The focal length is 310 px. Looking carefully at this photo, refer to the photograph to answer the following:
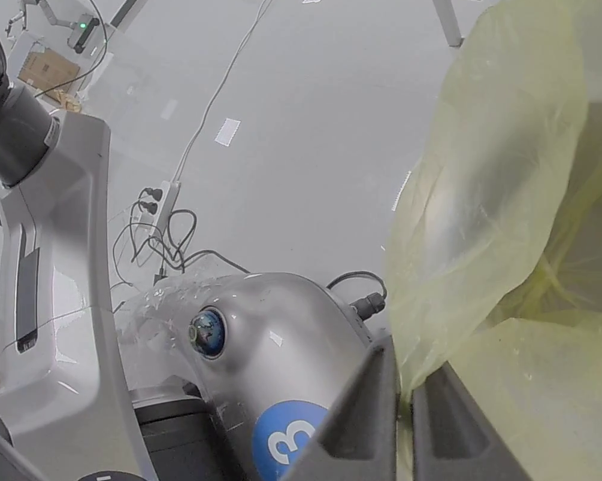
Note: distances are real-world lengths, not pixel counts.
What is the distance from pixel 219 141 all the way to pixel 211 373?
26.95 inches

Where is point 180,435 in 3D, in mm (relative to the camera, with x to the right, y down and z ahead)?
(-111, 167, 258)

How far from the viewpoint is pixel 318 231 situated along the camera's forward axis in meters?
0.584

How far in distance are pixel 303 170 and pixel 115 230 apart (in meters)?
0.865

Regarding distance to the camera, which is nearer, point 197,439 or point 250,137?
point 197,439

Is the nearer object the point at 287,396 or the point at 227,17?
the point at 287,396

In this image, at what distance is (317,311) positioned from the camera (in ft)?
0.921

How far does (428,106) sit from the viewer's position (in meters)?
0.504

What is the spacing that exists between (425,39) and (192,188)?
706mm

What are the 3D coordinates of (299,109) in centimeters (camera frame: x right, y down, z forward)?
(-1.4, -29.7, 68.8)

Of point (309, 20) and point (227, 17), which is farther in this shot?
point (227, 17)

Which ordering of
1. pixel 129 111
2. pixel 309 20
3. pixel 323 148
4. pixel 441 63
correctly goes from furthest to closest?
1. pixel 129 111
2. pixel 309 20
3. pixel 323 148
4. pixel 441 63

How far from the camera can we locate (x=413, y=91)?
51.2cm

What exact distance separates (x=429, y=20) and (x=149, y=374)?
0.798 m

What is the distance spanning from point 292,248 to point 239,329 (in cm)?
33.3

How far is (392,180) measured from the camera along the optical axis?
507 millimetres

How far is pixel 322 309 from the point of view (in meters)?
0.282

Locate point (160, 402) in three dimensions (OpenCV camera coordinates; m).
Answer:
(-0.128, 0.141, 0.264)

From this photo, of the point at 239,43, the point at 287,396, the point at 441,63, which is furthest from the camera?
the point at 239,43

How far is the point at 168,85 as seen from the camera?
3.909ft

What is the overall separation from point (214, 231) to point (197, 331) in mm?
502

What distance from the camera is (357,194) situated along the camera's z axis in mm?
547

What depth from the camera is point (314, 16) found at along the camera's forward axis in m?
0.751
